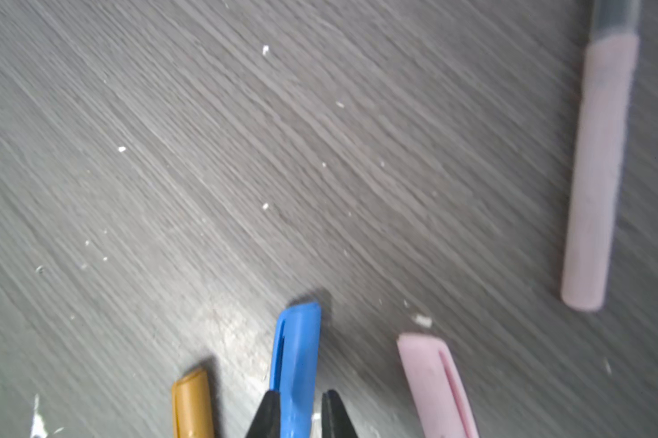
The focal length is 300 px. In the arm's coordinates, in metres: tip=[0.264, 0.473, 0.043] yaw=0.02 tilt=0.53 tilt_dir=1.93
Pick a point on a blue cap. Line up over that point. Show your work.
Blue cap: pixel (299, 322)
Where the gripper would land: (306, 384)
Offset right in the picture ~ -0.003 m
Offset up in the picture ~ 0.021 m
Picture right, in the arm's axes = (cos(yaw), sin(yaw)) = (cos(0.02), sin(0.02)) = (1.000, 0.020)
Picture up, in the arm's axes = (-sin(yaw), cos(yaw)) = (-0.020, 1.000)
Move = offset right * picture right + offset up * picture up = -0.003 * (1.000, 0.020) + 0.021 * (-0.020, 1.000) = (-0.003, 0.021) m
Goal = tip + move = (0.264, 0.473) + (-0.003, 0.021) = (0.261, 0.494) m
Length of the move = sqrt((-0.003)**2 + 0.021**2) = 0.021 m
Already lined up (within 0.02 m)? 0.021 >= 0.02, so no
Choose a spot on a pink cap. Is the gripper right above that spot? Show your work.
Pink cap: pixel (445, 413)
Where the gripper would land: (306, 384)
Offset right in the picture ~ 0.048 m
Offset up in the picture ~ -0.007 m
Picture right, in the arm's axes = (cos(yaw), sin(yaw)) = (cos(0.02), sin(0.02)) = (1.000, 0.020)
Picture up, in the arm's axes = (-sin(yaw), cos(yaw)) = (-0.020, 1.000)
Move = offset right * picture right + offset up * picture up = 0.048 * (1.000, 0.020) + (-0.007) * (-0.020, 1.000) = (0.048, -0.006) m
Goal = tip + move = (0.264, 0.473) + (0.048, -0.006) = (0.312, 0.467) m
Length of the move = sqrt(0.048**2 + (-0.006)**2) = 0.048 m
Lined up (within 0.02 m)? 0.048 >= 0.02, so no
